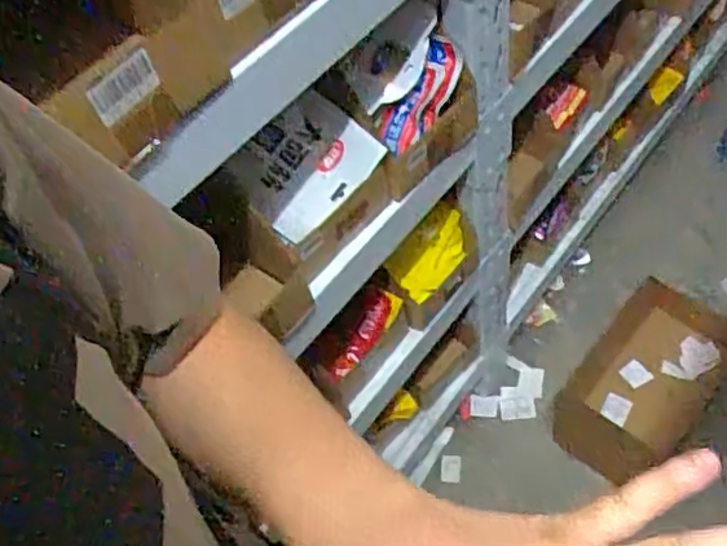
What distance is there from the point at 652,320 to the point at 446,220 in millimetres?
784

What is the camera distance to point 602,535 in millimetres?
305

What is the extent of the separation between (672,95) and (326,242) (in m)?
1.229

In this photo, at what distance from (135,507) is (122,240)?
0.389 ft

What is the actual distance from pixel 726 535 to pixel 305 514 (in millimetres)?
165

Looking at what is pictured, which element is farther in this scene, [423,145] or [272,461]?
[423,145]

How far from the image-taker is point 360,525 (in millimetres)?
308

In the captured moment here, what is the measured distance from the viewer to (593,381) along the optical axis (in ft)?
5.603

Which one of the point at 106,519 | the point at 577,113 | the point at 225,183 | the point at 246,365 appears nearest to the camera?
the point at 106,519

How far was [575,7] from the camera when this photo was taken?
107.9cm

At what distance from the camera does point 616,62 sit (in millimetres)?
1326

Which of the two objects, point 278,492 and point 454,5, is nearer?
point 278,492

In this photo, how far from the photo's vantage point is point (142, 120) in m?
0.541

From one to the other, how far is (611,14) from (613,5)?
1.9 centimetres

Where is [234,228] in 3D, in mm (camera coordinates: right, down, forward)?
(-126, -44, 760)

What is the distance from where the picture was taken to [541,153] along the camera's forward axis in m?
1.269

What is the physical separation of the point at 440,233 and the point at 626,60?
0.509 meters

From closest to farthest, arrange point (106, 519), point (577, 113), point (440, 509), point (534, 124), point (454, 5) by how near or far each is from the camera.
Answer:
point (106, 519), point (440, 509), point (454, 5), point (534, 124), point (577, 113)

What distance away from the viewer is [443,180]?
0.947 m

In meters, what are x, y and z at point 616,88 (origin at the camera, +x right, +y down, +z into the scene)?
(0.475, -0.346, 1.388)

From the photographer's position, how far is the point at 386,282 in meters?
1.127

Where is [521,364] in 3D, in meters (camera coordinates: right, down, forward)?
(0.352, 0.203, 1.671)

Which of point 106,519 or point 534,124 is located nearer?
point 106,519
